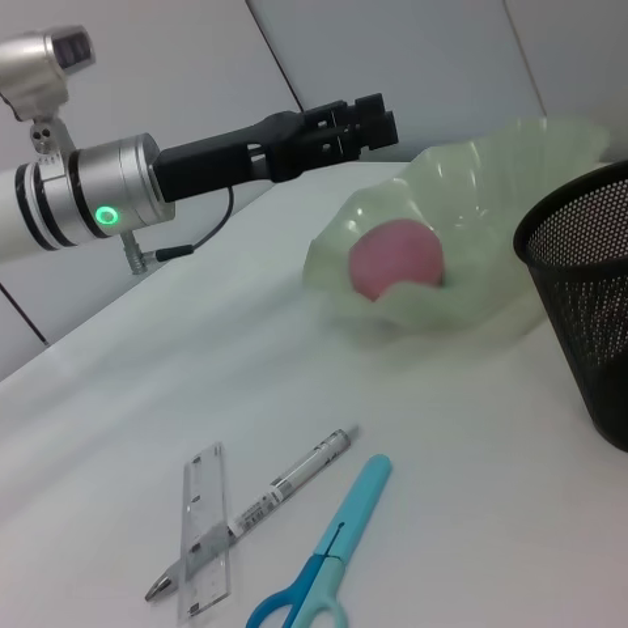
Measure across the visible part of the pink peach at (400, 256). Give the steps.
True size ≈ 6.8 cm
Edges: (349, 268), (441, 247)
Apparent size = √((441 − 349)² + (268 − 247)²) = 94 px
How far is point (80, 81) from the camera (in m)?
0.835
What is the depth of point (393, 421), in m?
0.458
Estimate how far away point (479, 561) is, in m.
0.345
